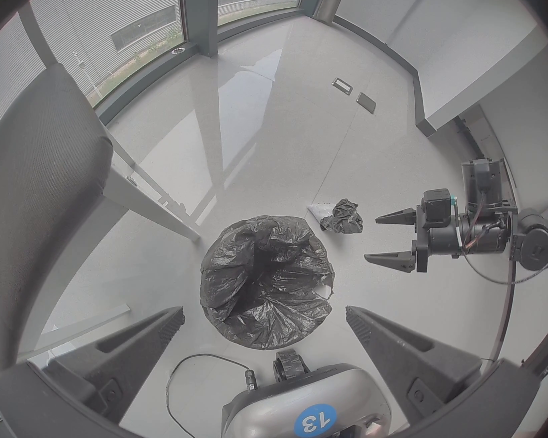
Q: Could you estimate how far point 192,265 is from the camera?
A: Around 471 mm
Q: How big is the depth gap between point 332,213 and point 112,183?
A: Around 394 mm
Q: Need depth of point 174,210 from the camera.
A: Around 493 mm
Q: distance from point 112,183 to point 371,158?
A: Around 909 mm
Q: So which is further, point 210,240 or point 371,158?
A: Point 371,158
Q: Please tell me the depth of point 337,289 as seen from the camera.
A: Around 566 mm
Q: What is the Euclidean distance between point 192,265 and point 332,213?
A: Around 445 mm
